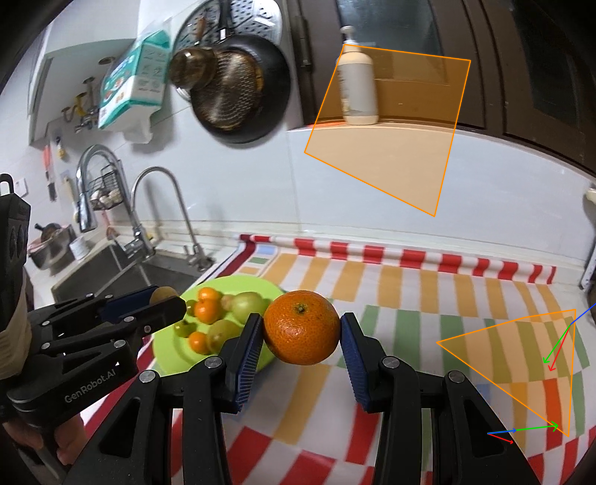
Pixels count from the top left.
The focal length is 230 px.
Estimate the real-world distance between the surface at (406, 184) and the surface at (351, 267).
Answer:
18.0 cm
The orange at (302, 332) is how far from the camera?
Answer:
10.3 cm
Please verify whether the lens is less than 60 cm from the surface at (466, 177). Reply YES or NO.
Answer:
YES
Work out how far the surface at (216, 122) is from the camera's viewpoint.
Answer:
35.7 cm
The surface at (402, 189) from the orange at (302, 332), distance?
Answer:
33.5 cm
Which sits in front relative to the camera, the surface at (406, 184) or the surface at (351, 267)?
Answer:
the surface at (406, 184)
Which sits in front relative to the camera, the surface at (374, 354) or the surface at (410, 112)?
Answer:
the surface at (374, 354)
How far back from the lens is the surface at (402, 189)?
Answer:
35.0 cm
